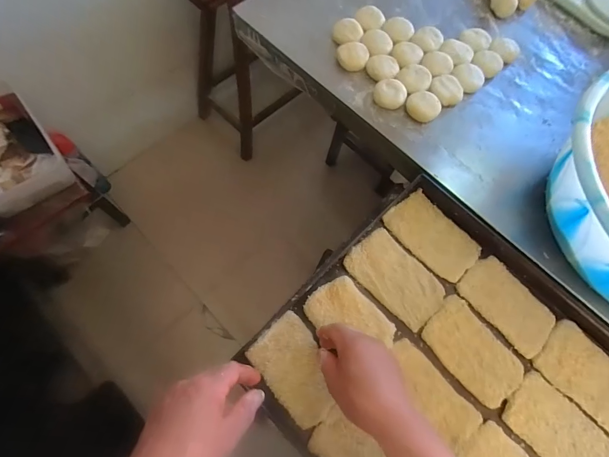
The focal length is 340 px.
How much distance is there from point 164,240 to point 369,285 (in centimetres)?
102.4

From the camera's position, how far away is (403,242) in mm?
537

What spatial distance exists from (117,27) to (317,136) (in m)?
0.857

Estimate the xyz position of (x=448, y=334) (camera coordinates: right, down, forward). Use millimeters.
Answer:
(207, 153, 488)

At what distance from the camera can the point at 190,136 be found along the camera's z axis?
154.9cm

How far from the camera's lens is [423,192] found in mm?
560

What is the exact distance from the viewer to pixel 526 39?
27.13 inches

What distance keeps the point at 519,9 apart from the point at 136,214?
1350 millimetres

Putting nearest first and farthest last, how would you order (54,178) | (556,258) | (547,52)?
(556,258), (547,52), (54,178)

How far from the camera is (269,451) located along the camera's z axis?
1.611ft

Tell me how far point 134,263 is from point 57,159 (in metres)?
0.520

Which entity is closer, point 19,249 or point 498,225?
point 498,225

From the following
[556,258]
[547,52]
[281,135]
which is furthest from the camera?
[281,135]

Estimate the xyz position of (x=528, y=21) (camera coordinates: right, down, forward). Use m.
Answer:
(0.463, -0.427, 0.700)

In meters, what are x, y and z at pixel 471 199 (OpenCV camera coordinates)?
(0.267, -0.046, 0.542)

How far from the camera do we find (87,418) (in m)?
0.971

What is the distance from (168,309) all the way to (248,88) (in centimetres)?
84.5

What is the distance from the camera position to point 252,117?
136.3cm

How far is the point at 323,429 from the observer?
0.428m

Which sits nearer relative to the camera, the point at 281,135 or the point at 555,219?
the point at 555,219

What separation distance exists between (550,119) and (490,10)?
0.283 meters

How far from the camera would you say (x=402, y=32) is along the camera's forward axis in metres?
0.634
